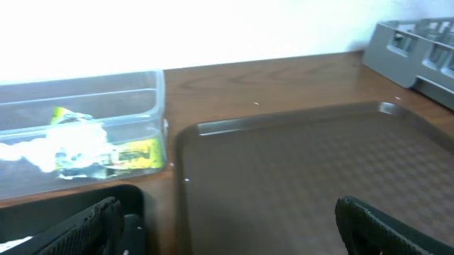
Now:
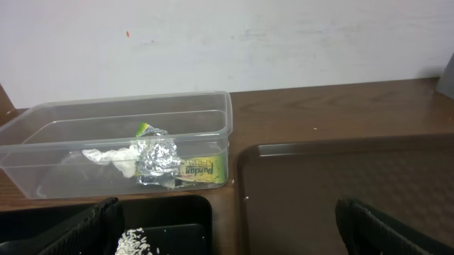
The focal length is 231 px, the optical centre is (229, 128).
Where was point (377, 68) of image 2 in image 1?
[313, 41]
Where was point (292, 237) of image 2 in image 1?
[232, 215]
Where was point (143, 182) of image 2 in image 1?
[66, 176]
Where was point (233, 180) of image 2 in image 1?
[171, 163]
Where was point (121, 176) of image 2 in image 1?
[38, 172]
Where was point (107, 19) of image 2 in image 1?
out of view
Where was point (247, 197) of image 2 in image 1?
[187, 180]
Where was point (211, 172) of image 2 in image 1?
[147, 156]
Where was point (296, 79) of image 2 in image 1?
[238, 53]
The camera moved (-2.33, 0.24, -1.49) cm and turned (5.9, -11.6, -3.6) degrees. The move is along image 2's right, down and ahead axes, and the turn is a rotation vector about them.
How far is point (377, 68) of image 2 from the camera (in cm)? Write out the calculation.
In image 1: (313, 41)
Lens distortion: small
Without the rotation = (313, 41) rotated by (-5.9, 11.6, 3.6) degrees = (372, 67)
Disparity in x = 372 − 377 = -5 px, too small to triangulate
Depth by eye ≈ 61.8 cm
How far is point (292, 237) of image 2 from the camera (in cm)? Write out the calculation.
In image 1: (232, 215)
Lens distortion: small
Without the rotation = (232, 215) rotated by (-5.9, 11.6, 3.6) degrees = (274, 247)
Disparity in x = 274 − 292 = -18 px
Pixels from centre = 274 − 229 = 45 px
Depth = (focal length × move right − pixels from centre × move ahead) ÷ disparity = (231 × (-2.33) − 45 × (-1.49)) ÷ (-18) = (-538.23 − (-67.05)) ÷ (-18) = -471.18 ÷ (-18) = 26.2 cm
